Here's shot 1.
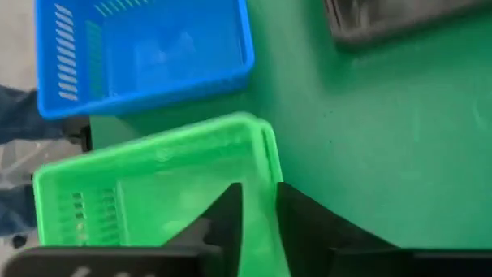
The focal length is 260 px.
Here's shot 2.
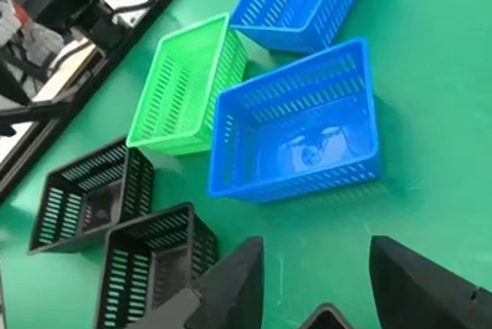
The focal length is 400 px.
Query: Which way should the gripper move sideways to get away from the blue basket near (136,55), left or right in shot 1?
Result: right
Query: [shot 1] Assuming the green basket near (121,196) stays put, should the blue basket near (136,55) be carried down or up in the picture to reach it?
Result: down
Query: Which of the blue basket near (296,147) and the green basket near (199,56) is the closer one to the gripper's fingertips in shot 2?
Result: blue basket
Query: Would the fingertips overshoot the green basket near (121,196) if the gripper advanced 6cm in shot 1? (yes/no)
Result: No
